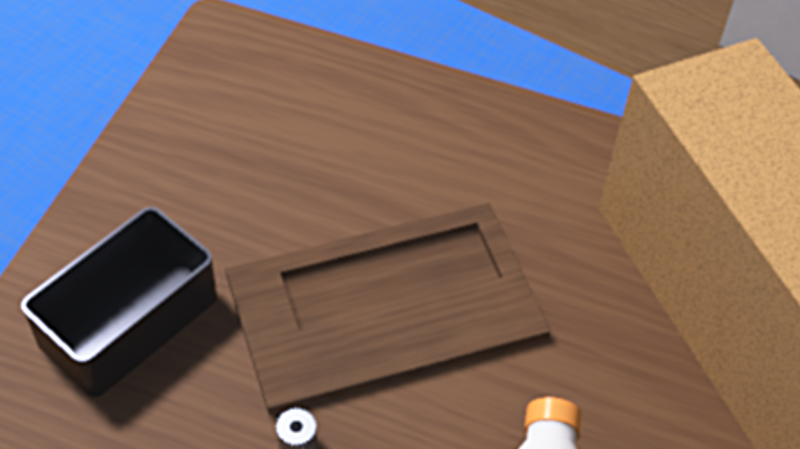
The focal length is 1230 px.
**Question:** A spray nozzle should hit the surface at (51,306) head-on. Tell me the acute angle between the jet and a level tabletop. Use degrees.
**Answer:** 0°.

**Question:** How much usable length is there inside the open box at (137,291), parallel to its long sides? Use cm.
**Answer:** 9.9 centimetres.

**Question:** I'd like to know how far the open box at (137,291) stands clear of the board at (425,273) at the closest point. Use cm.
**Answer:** 0.8 centimetres.

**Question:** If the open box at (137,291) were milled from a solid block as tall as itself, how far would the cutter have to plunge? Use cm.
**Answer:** 4.1 centimetres.

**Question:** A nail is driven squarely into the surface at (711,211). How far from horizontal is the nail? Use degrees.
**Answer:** 0°.

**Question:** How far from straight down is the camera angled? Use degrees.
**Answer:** 37°.

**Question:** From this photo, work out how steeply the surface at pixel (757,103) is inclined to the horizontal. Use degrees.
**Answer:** 0°.

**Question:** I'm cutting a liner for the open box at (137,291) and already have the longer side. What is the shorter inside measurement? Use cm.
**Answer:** 5.5 centimetres.

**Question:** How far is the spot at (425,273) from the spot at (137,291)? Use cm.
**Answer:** 18.0 centimetres.

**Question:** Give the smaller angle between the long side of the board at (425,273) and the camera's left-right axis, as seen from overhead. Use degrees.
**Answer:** 19°.

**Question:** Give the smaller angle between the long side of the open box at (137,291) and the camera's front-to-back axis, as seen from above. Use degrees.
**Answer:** 40°.

